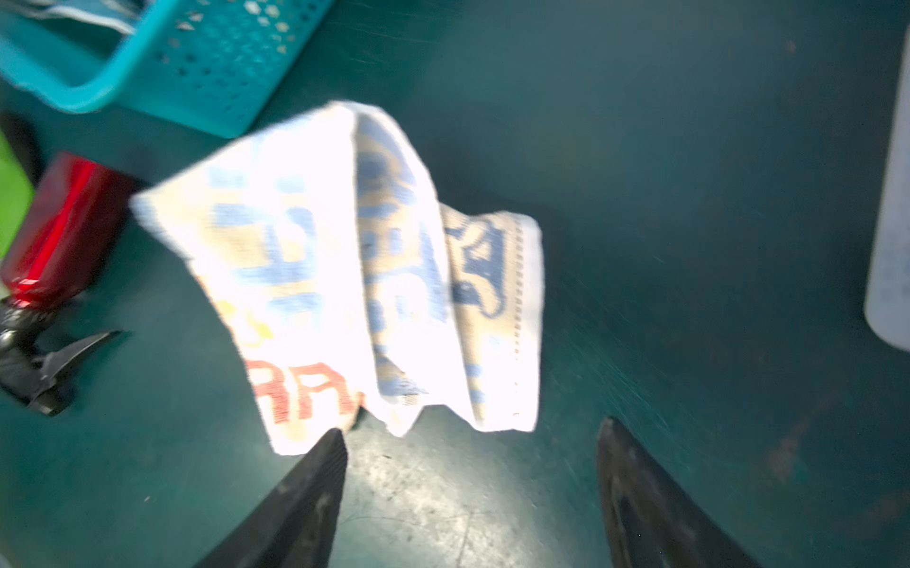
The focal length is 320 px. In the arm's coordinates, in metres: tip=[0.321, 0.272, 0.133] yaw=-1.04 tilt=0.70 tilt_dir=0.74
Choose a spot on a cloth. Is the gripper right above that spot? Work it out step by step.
Cloth: pixel (377, 297)
Where the gripper would land: (482, 389)
Gap right in the picture ≈ -0.057 m
Gap up in the picture ≈ 0.050 m
Picture right, in the arm's axes = (cos(yaw), sin(yaw)) = (cos(-1.04), sin(-1.04)) = (0.506, -0.862)
Picture up, in the arm's axes = (-sin(yaw), cos(yaw)) = (0.862, 0.506)
Move = gap right * picture right + gap up * picture up = -0.057 * (0.506, -0.862) + 0.050 * (0.862, 0.506) = (0.014, 0.074) m
New position = tip + move = (0.321, 0.272) + (0.014, 0.074) = (0.335, 0.346) m
Length of the move = sqrt(0.014^2 + 0.074^2) = 0.075 m
Lined up (within 0.02 m)? 0.075 >= 0.02, so no
